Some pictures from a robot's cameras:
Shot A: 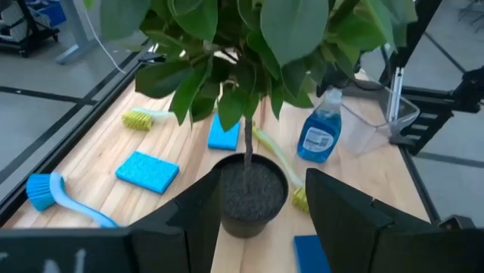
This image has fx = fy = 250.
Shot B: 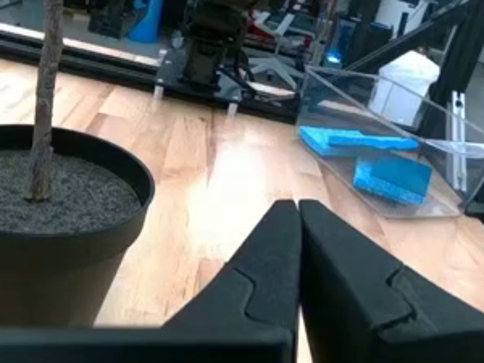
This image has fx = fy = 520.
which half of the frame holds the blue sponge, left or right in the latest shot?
Right.

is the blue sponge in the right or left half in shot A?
Left.

